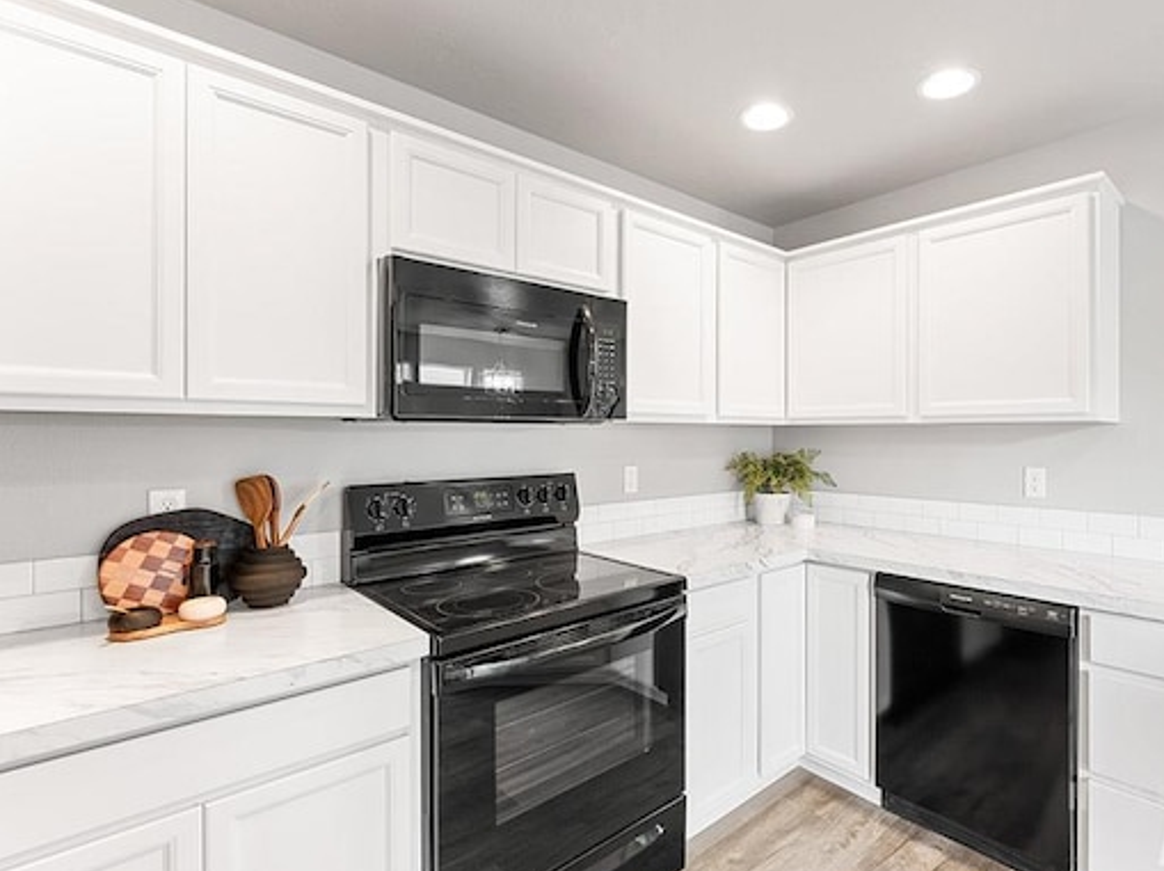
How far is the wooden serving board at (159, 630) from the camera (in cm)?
150.2
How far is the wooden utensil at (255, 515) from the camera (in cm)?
179.7
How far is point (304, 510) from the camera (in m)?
1.83
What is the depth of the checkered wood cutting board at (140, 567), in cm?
160.2
